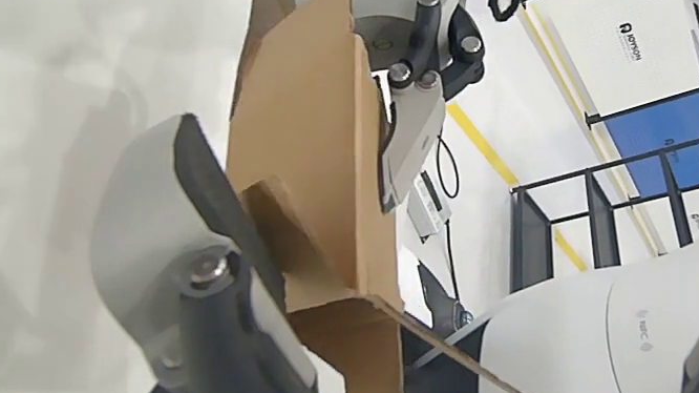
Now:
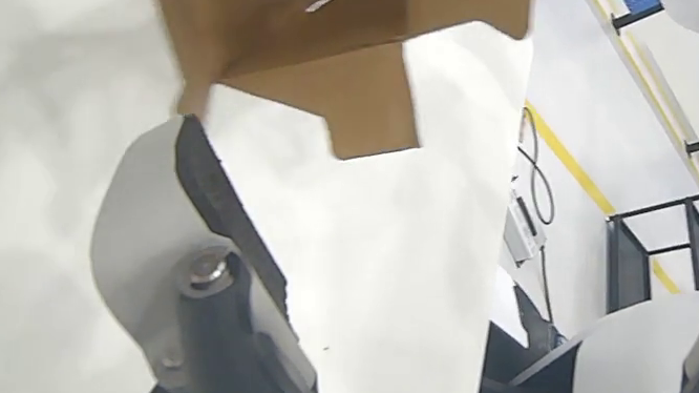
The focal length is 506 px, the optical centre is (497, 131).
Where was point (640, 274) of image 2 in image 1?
[543, 244]
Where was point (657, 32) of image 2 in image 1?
[562, 5]
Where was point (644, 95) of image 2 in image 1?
[548, 68]
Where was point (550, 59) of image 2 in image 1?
hidden
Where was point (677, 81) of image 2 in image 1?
[579, 55]
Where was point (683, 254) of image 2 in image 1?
[583, 223]
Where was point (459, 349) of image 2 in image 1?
hidden
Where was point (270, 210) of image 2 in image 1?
hidden
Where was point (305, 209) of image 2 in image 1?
hidden
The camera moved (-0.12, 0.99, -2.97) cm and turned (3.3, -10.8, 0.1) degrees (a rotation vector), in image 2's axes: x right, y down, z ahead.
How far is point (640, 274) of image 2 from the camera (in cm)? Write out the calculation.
Match in image 1: (543, 244)
Lens distortion: small
With the camera's turn undone = (543, 244) rotated by (-3.3, 10.8, -0.1) degrees = (644, 280)
Disparity in y = 280 − 274 = 6 px, too small to triangulate
Depth by eye ≈ 232.3 cm
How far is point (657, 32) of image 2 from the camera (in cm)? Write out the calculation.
Match in image 1: (562, 5)
Lens distortion: small
With the camera's turn undone = (562, 5) rotated by (-3.3, 10.8, -0.1) degrees = (661, 31)
Disparity in x = 661 − 657 = 4 px, too small to triangulate
Depth by eye ≈ 353.1 cm
